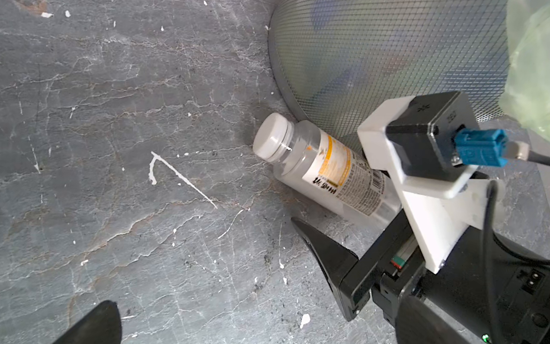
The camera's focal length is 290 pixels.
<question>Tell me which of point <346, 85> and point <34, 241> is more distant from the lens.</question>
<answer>Point <346, 85>.</answer>
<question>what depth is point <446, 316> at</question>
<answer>0.327 meters.</answer>
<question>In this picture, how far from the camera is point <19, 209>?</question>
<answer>0.183 meters.</answer>
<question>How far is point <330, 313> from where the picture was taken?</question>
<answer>0.294 meters.</answer>
